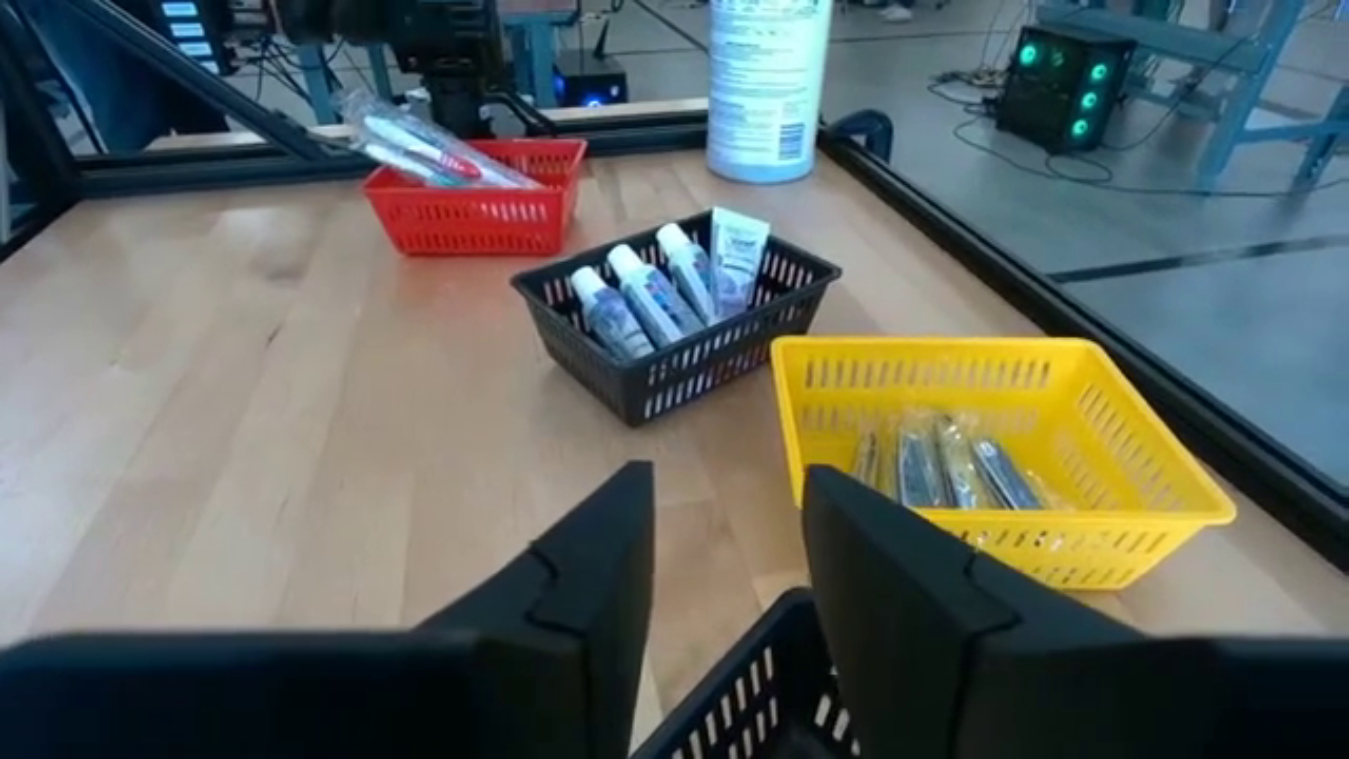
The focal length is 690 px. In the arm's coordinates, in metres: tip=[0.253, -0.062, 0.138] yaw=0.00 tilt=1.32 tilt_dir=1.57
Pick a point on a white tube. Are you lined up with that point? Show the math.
White tube: at (738, 230)
Where the gripper would land if lowered straight down: below the image
Error right in the image ≈ 0.028 m
Error up in the image ≈ 0.309 m
Image right, in the arm's axes = (cos(yaw), sin(yaw)) = (cos(0.00), sin(0.00)) = (1.000, 0.000)
Image up, in the arm's axes = (-sin(yaw), cos(yaw)) = (0.000, 1.000)
Move = error right * image right + error up * image up = 0.028 * (1.000, 0.000) + 0.309 * (0.000, 1.000) = (0.028, 0.309) m
New position = tip + move = (0.253, -0.062) + (0.028, 0.309) = (0.281, 0.247) m
Length of the move = sqrt(0.028^2 + 0.309^2) = 0.310 m
Lined up (within 0.02 m)? 0.310 >= 0.02, so no
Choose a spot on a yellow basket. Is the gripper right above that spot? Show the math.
Yellow basket: at (1046, 391)
Where the gripper would land if lowered straight down: below the image
Error right in the image ≈ 0.167 m
Error up in the image ≈ 0.184 m
Image right, in the arm's axes = (cos(yaw), sin(yaw)) = (cos(0.00), sin(0.00)) = (1.000, 0.000)
Image up, in the arm's axes = (-sin(yaw), cos(yaw)) = (0.000, 1.000)
Move = error right * image right + error up * image up = 0.167 * (1.000, 0.000) + 0.184 * (0.000, 1.000) = (0.167, 0.184) m
New position = tip + move = (0.253, -0.062) + (0.167, 0.184) = (0.420, 0.122) m
Length of the move = sqrt(0.167^2 + 0.184^2) = 0.248 m
Lined up (within 0.02 m)? 0.248 >= 0.02, so no
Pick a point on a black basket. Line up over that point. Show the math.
Black basket: at (648, 386)
Where the gripper would land if lowered straight down: below the image
Error right in the image ≈ -0.025 m
Error up in the image ≈ 0.195 m
Image right, in the arm's axes = (cos(yaw), sin(yaw)) = (cos(0.00), sin(0.00)) = (1.000, 0.000)
Image up, in the arm's axes = (-sin(yaw), cos(yaw)) = (0.000, 1.000)
Move = error right * image right + error up * image up = -0.025 * (1.000, 0.000) + 0.195 * (0.000, 1.000) = (-0.025, 0.195) m
New position = tip + move = (0.253, -0.062) + (-0.025, 0.195) = (0.228, 0.133) m
Length of the move = sqrt((-0.025)^2 + 0.195^2) = 0.197 m
Lined up already (within 0.02 m)? 0.197 >= 0.02, so no
